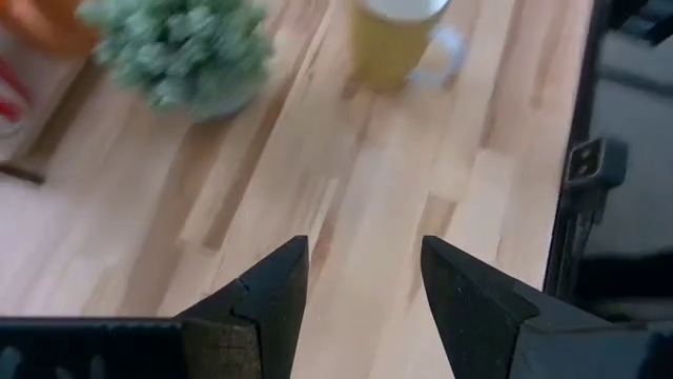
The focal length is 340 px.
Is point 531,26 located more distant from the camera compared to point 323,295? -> yes
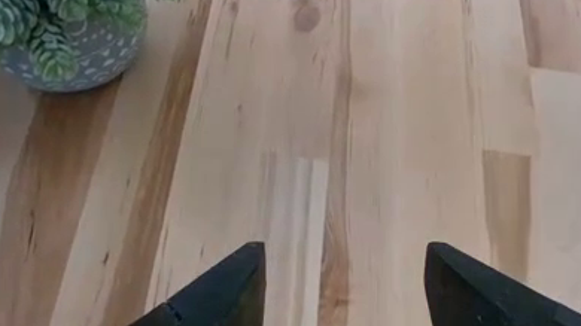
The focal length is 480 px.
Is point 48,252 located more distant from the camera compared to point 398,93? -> no
